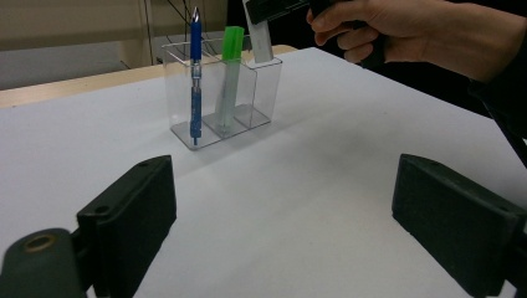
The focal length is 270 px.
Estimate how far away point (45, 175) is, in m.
0.251
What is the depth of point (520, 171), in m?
0.357
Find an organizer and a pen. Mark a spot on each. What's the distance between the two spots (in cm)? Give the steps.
Organizer: at (239, 81), depth ≈ 29.3 cm
Pen: at (197, 21), depth ≈ 28.4 cm
Difference across the image ≈ 7.5 cm
Depth difference = 29.3 − 28.4 = 0.9 cm
Total distance = √(difference across the image² + depth difference²) = √(7.5² + 0.9²) = 7.6 cm
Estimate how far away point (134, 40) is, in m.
1.720
